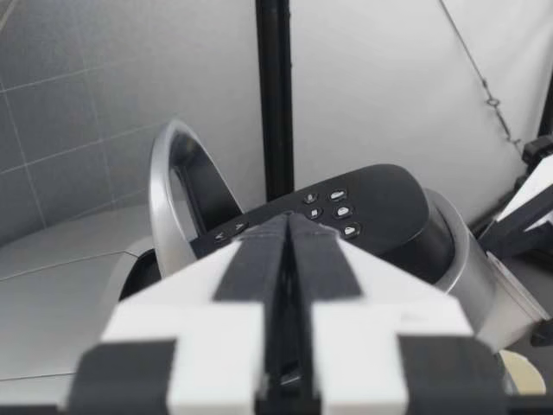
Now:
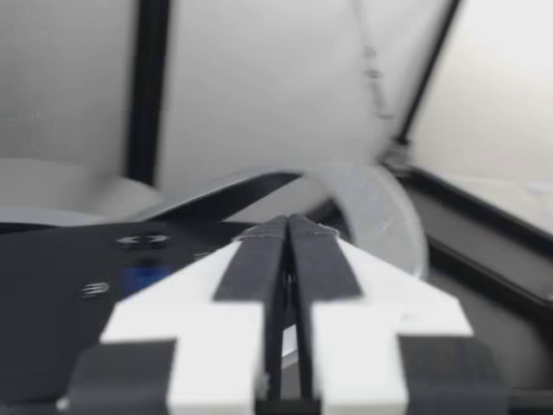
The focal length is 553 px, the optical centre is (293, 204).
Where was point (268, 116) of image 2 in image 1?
[391, 152]
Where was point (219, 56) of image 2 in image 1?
[340, 105]
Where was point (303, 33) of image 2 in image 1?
[416, 74]
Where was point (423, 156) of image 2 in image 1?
out of view
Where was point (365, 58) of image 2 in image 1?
[484, 88]
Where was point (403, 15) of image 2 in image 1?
[518, 42]
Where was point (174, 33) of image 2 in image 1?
[299, 92]
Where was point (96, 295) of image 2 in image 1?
hidden
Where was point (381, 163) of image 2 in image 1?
[518, 188]
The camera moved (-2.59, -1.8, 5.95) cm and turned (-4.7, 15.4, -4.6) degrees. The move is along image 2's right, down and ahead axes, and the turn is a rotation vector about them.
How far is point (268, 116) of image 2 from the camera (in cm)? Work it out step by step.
Match in image 1: (391, 152)
Lens distortion: small
With the camera's turn undone = (391, 152) rotated by (4.7, -15.4, 4.6) degrees = (247, 109)
Disparity in x = 247 - 268 = -21 px
Pixels from centre = 247 - 293 = -46 px
Depth = (focal length * move right - pixels from centre * move ahead) / disparity = (553 * (-2.59) - (-46) * 5.95) / (-21) = (-1432.27 - (-273.7)) / (-21) = -1158.57 / (-21) = 55.2 cm
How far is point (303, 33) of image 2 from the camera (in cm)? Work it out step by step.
Match in image 1: (416, 74)
Lens distortion: small
With the camera's turn undone = (416, 74) rotated by (4.7, -15.4, 4.6) degrees = (278, 33)
Disparity in x = 278 - 303 = -25 px
Pixels from centre = 278 - 293 = -15 px
Depth = (focal length * move right - pixels from centre * move ahead) / disparity = (553 * (-2.59) - (-15) * 5.95) / (-25) = (-1432.27 - (-89.25)) / (-25) = -1343.02 / (-25) = 53.7 cm
